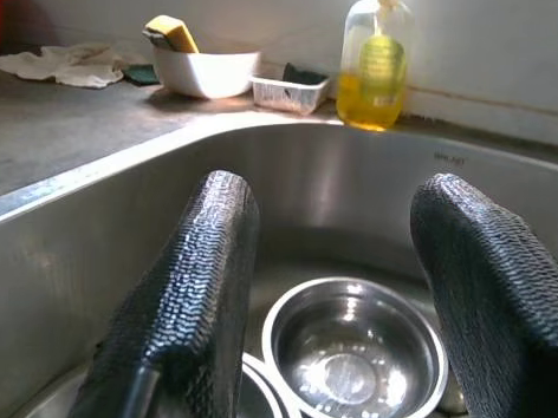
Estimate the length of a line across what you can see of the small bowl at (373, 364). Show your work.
Physical span ~ 16.0 cm
Endpoints: (267, 316), (442, 395)
Span in pixels = sqrt((442 - 267)**2 + (395 - 316)**2) = 192 px
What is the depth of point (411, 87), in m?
0.547
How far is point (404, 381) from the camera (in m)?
0.438
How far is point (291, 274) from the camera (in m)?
0.529
